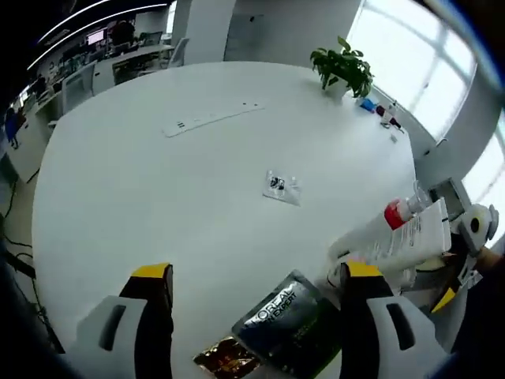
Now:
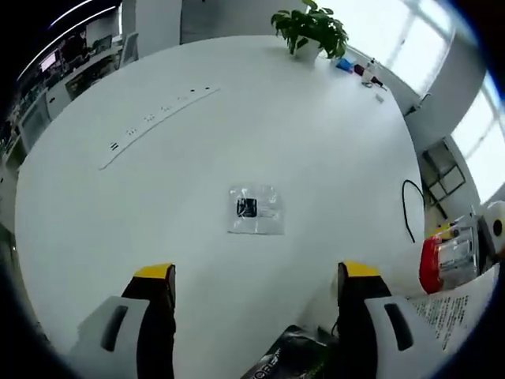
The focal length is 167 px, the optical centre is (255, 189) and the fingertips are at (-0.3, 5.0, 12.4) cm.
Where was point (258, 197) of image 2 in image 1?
[286, 179]
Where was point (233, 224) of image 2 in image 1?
[267, 190]
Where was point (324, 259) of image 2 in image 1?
[327, 232]
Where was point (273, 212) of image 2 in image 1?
[294, 190]
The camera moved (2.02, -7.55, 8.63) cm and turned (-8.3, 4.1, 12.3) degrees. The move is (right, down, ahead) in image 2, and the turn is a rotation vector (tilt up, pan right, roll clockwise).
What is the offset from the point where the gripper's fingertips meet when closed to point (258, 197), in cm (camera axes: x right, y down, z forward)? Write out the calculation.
In image 1: (286, 179)
Lens distortion: small
Without the rotation = (286, 179) rotated by (8.3, -4.1, -12.3) degrees = (269, 150)
Disparity in y = 150 - 197 = -47 px
Pixels from centre = 150 - 189 = -39 px
Depth = (focal length * move down - pixels from centre * move ahead) / disparity = (167 * (-7.55) - (-39) * 8.63) / (-47) = (-1260.85 - (-336.57)) / (-47) = -924.28 / (-47) = 19.7 cm
Right of the camera = (x - centre x) * depth / focal length = (258 - 255) * 19.7 / 167 = 0.4 cm
Down from the camera = (y - centre y) * depth / focal length = (197 - 189) * 19.7 / 167 = 0.9 cm
Offset = (right, down, depth) - fingertips = (0.4, 0.9, 19.7) - (-0.3, 5.0, 12.4) = (0.7, -4.1, 7.3) cm
Would closing now pinch that exact spot? no
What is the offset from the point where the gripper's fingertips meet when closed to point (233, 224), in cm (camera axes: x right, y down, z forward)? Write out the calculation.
In image 1: (267, 190)
Lens distortion: small
Without the rotation = (267, 190) rotated by (8.3, -4.1, -12.3) degrees = (252, 165)
Disparity in y = 165 - 224 = -59 px
Pixels from centre = 165 - 189 = -24 px
Depth = (focal length * move down - pixels from centre * move ahead) / disparity = (167 * (-7.55) - (-24) * 8.63) / (-59) = (-1260.85 - (-207.12)) / (-59) = -1053.73 / (-59) = 17.9 cm
Right of the camera ≈ -2.5 cm
Down from the camera ≈ 3.9 cm
Offset = (right, down, depth) - fingertips = (-2.5, 3.9, 17.9) - (-0.3, 5.0, 12.4) = (-2.2, -1.1, 5.5) cm
Would closing now pinch that exact spot? no
